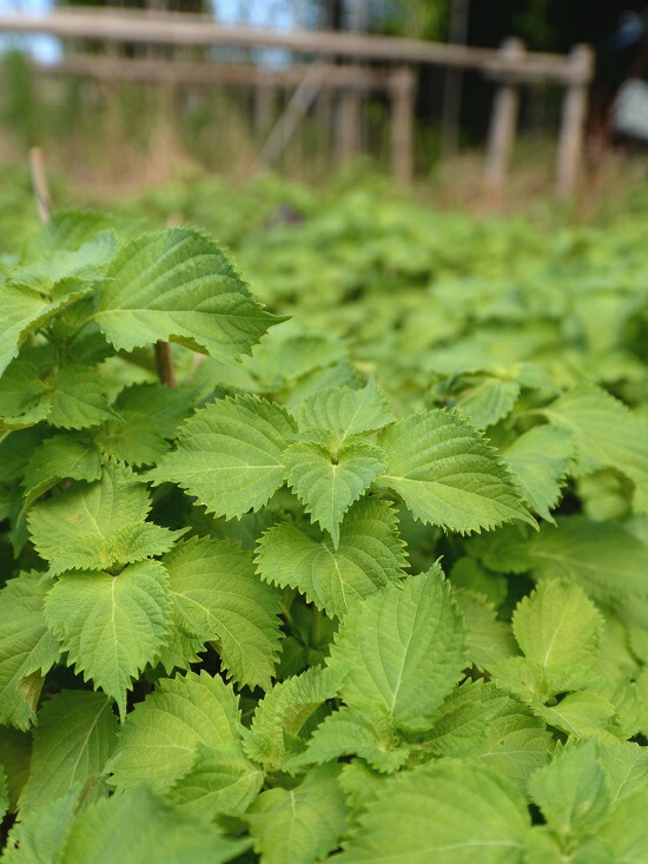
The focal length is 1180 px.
The vector from the bamboo stake at pixel (40,185) to the broad green leaf at pixel (144,833) has a length of 24.8 in.
Looking at the bamboo stake at pixel (40,185) and the broad green leaf at pixel (144,833), what sits nearer the lens is the broad green leaf.
The segment joining the surface at (219,429) and the surface at (52,297) has a length of 5.6 in.
The range from the camera to the surface at (52,297) is 30.7 in.
